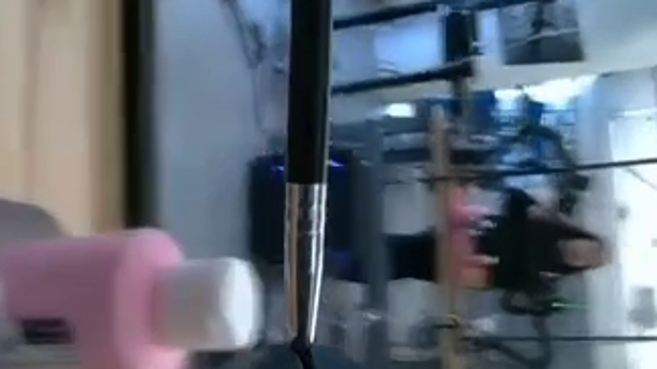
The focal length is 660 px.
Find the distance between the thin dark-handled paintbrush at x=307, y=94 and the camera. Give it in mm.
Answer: I'd estimate 101mm.
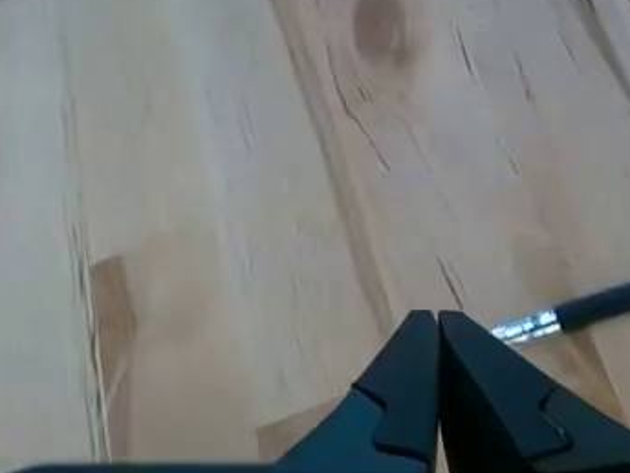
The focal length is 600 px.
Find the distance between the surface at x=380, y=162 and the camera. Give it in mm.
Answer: I'd estimate 166mm.
